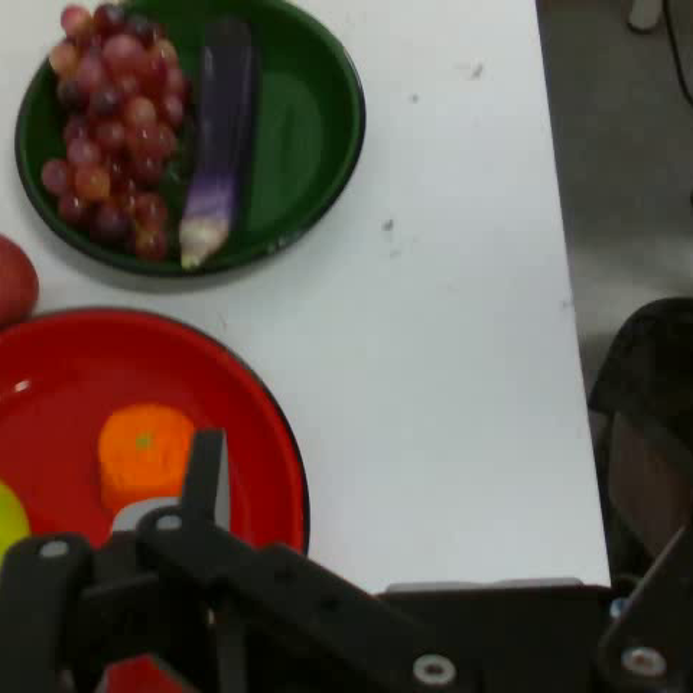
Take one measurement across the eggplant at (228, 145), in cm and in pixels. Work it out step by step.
Actual size ≈ 3.5 cm
Opposite edges: (197, 141), (252, 148)
Apparent size = √((252 − 197)² + (148 − 141)²) = 55 px
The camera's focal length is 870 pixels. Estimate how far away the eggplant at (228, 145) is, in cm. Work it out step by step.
Depth = focal length × actual size ÷ apparent size = 870 × 3.5 ÷ 55 = 55.4 cm
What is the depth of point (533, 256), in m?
0.53
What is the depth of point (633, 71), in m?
1.30
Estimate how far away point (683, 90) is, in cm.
127.5
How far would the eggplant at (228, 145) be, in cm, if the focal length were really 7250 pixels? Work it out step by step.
Depth = focal length × actual size ÷ apparent size = 7250 × 3.5 ÷ 55 = 461.4 cm
